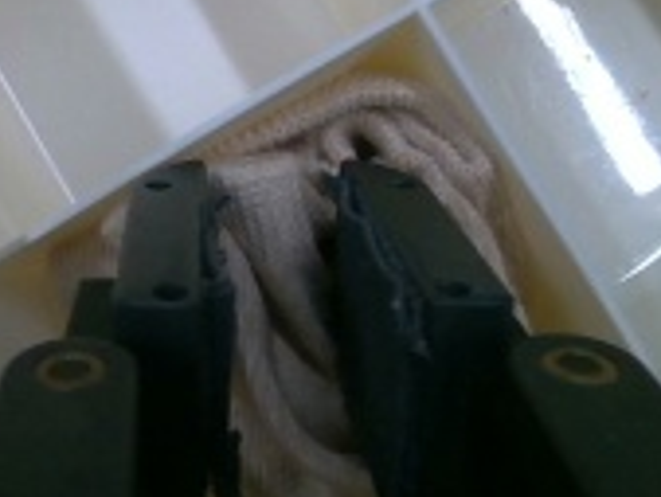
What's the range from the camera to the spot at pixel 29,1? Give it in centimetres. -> about 14.3cm
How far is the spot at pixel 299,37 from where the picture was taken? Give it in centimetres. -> about 14.7cm
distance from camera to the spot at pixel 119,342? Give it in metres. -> about 0.073m
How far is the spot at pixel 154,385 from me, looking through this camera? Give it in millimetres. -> about 74mm
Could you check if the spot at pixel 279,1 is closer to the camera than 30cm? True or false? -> true
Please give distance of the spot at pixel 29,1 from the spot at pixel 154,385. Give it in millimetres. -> about 96mm
